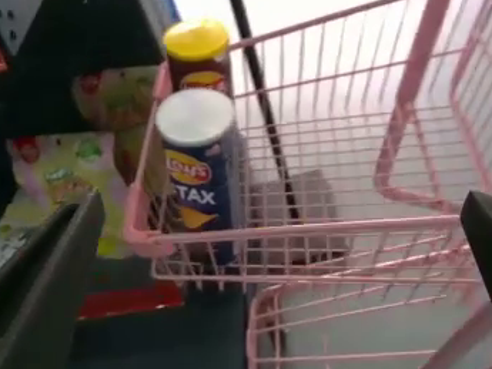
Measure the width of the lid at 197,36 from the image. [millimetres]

64 mm

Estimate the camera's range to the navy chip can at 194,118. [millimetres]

399 mm

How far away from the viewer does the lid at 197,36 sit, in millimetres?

477 mm

